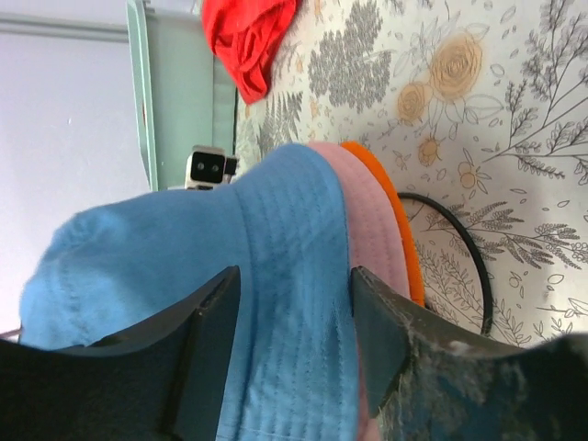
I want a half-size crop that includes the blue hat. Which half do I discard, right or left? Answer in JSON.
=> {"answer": "right"}
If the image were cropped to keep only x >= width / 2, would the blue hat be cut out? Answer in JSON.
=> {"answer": "yes"}
